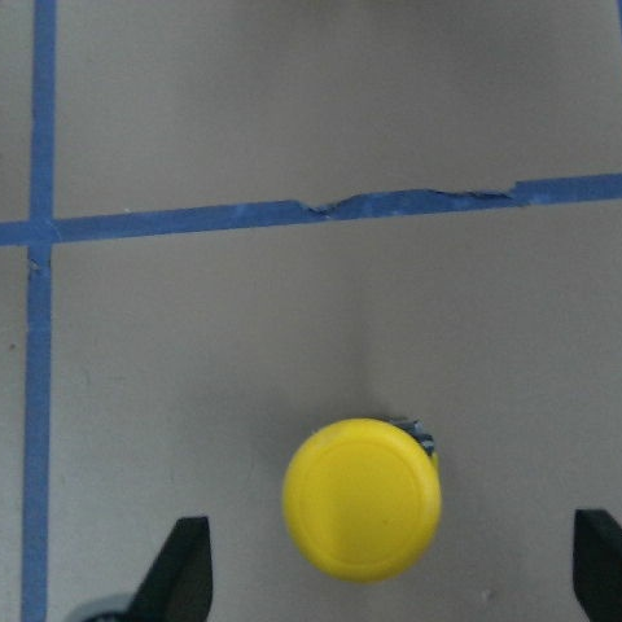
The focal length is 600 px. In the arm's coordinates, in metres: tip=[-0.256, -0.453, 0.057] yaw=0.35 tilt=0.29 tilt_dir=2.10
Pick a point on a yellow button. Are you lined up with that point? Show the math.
Yellow button: at (362, 495)
Spot straight below the gripper: (387, 521)
Error right in the picture ~ -0.007 m
Error up in the picture ~ 0.007 m
Picture right, in the arm's axes = (cos(yaw), sin(yaw)) = (cos(0.35), sin(0.35)) = (0.939, 0.343)
Picture up, in the arm's axes = (-sin(yaw), cos(yaw)) = (-0.343, 0.939)
Move = error right * picture right + error up * picture up = -0.007 * (0.939, 0.343) + 0.007 * (-0.343, 0.939) = (-0.009, 0.004) m
New position = tip + move = (-0.256, -0.453) + (-0.009, 0.004) = (-0.265, -0.449) m
Length of the move = sqrt((-0.009)**2 + 0.004**2) = 0.010 m
Lined up (within 0.02 m)? 0.010 < 0.02, so yes
